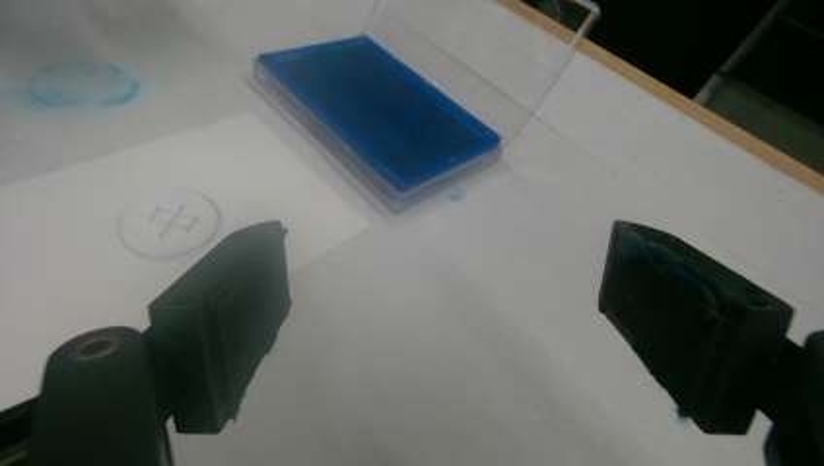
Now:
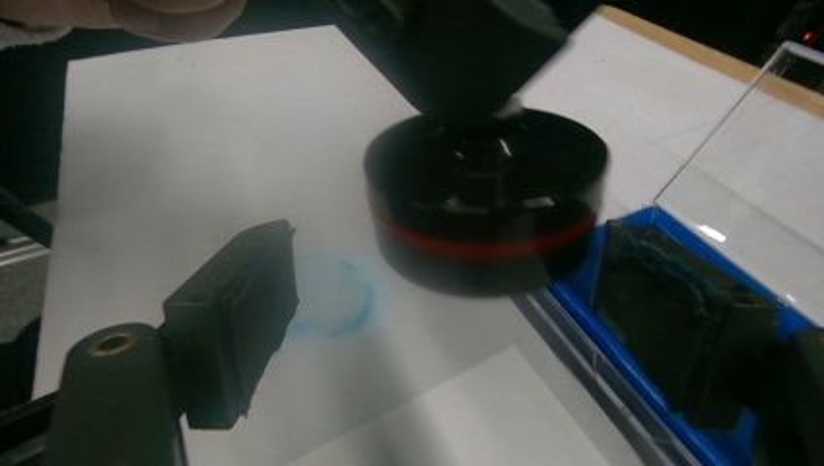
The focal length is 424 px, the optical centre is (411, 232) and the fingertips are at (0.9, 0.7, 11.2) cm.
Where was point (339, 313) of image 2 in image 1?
[105, 94]
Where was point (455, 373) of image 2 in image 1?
[201, 126]
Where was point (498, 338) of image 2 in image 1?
[232, 105]
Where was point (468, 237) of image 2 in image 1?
out of view
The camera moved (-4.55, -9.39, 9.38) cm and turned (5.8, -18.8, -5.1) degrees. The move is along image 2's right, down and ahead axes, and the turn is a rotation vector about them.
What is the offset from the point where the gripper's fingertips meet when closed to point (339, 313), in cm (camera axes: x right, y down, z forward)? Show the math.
Match in image 1: (105, 94)
Lens distortion: small
Corrected for the turn = (105, 94) rotated by (-5.8, 18.8, 5.1) degrees = (295, 140)
Shift in y = 140 − 313 = -173 px
Pixels from centre = 140 − 232 = -92 px
Depth = (focal length × move down − pixels from centre × move ahead) / shift = (424 × (-9.39) − (-92) × 9.38) / (-173) = (-3981.36 − (-862.96)) / (-173) = -3118.4 / (-173) = 18.0 cm
Right of the camera = (x − centre x) × depth / focal length = (339 − 411) × 18.0 / 424 = -3.1 cm
Down from the camera = (y − centre y) × depth / focal length = (313 − 232) × 18.0 / 424 = 3.4 cm
From the fingertips = (right, down, depth) − fingertips = (-3.1, 3.4, 18.0) − (0.9, 0.7, 11.2) = (-4.0, 2.7, 6.8) cm
Between the fingers? no
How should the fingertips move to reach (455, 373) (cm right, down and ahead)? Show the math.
Match in image 1: (201, 126)
Lens distortion: small
Corrected for the turn = (201, 126) rotated by (-5.8, 18.8, 5.1) degrees = (364, 168)
Shift in y = 168 − 373 = -205 px
Pixels from centre = 168 − 232 = -64 px
Depth = (focal length × move down − pixels from centre × move ahead) / shift = (424 × (-9.39) − (-64) × 9.38) / (-205) = (-3981.36 − (-600.32)) / (-205) = -3381.04 / (-205) = 16.5 cm
Right of the camera = (x − centre x) × depth / focal length = (455 − 411) × 16.5 / 424 = 1.7 cm
Down from the camera = (y − centre y) × depth / focal length = (373 − 232) × 16.5 / 424 = 5.5 cm
From the fingertips = (right, down, depth) − fingertips = (1.7, 5.5, 16.5) − (0.9, 0.7, 11.2) = (0.8, 4.8, 5.3) cm
Between the fingers? no
